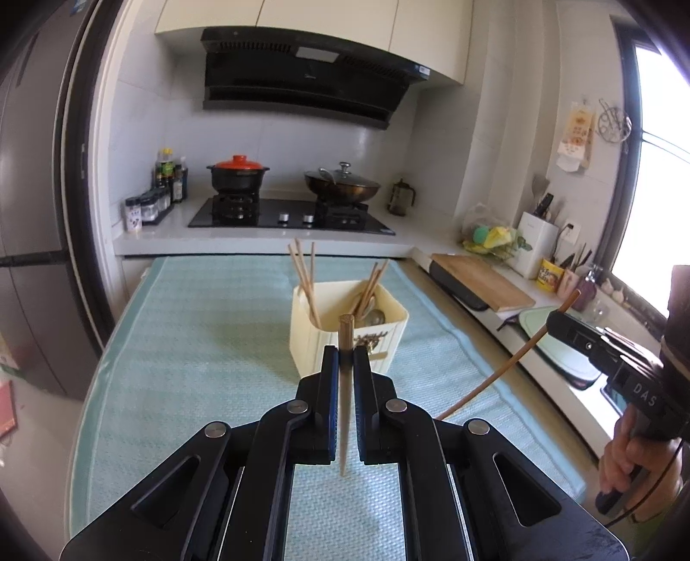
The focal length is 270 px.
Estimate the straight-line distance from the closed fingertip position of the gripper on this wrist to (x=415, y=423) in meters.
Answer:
0.064

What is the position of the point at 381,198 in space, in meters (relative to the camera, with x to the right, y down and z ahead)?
(0.214, -0.486, 1.422)

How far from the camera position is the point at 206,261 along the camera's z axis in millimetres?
692

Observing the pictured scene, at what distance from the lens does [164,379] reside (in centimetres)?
34.3

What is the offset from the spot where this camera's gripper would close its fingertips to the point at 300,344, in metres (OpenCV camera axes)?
(-0.066, 0.056, 0.277)

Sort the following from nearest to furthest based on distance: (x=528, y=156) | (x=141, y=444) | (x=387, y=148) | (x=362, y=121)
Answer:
(x=141, y=444) → (x=528, y=156) → (x=362, y=121) → (x=387, y=148)

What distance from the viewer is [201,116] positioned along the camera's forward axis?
922mm

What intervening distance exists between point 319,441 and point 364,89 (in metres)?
1.272

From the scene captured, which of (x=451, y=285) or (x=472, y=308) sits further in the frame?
(x=451, y=285)

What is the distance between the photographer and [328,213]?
1024 mm

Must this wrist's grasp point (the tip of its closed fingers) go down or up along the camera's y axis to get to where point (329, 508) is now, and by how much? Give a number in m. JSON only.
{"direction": "down", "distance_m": 0.232}

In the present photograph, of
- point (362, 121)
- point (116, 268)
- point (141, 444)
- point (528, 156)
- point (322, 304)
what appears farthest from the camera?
point (362, 121)

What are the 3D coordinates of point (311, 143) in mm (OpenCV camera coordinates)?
(-154, -696, 1166)

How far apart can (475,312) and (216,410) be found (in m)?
0.641

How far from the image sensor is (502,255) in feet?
3.121

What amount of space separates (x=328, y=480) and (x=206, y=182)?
1.282 meters

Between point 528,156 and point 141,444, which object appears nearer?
point 141,444

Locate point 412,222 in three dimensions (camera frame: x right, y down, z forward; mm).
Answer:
(342, -313, 1261)

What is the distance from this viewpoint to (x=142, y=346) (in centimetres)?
38.5

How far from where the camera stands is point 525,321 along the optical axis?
55.0 cm

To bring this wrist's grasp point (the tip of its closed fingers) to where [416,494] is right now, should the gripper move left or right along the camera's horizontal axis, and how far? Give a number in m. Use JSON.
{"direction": "right", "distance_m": 0.018}

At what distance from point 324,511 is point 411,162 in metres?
1.458

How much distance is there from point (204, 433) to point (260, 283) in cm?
61.7

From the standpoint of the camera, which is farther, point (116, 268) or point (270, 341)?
point (116, 268)

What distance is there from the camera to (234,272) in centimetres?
67.2

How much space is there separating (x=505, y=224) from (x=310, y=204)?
0.877 metres

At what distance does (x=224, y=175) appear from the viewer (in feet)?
2.752
